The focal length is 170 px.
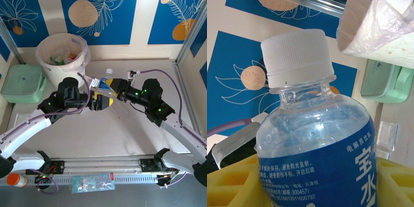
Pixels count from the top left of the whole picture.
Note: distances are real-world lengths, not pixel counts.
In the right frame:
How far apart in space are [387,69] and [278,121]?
1.929ft

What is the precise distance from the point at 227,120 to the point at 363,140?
2.423 ft

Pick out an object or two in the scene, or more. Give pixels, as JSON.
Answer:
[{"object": "small clear plastic block", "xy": [386, 135]}]

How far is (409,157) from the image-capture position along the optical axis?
19.46 inches

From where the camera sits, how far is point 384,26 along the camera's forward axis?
0.266 metres

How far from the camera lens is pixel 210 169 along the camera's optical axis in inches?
7.12

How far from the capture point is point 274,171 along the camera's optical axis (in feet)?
0.206

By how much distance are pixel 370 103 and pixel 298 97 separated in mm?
753

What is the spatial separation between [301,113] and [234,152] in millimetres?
86

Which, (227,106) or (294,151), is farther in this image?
(227,106)

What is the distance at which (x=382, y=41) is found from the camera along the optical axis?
290 millimetres

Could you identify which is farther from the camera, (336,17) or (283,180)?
(336,17)

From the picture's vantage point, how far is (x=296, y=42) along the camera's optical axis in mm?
74

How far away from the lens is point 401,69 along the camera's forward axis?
21.22 inches

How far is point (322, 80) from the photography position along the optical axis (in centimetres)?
7.9

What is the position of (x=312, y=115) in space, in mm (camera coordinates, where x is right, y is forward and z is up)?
(1, 71, -5)

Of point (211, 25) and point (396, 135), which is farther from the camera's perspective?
point (211, 25)

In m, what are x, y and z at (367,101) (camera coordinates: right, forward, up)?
(0.263, 0.772, 0.011)
